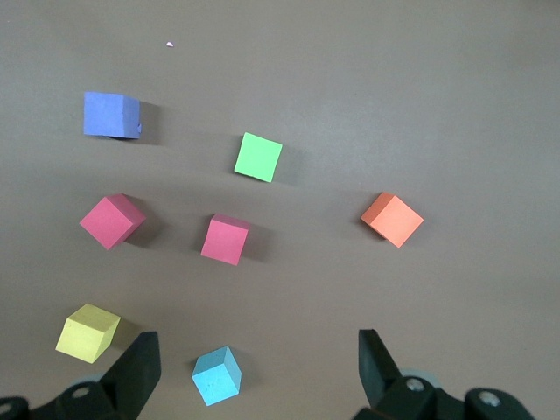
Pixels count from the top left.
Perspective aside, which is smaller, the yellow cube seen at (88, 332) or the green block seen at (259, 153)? the green block
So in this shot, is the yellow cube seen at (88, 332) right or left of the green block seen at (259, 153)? left
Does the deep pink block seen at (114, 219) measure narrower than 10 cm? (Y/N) Y
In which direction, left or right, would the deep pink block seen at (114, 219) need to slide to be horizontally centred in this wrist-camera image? right
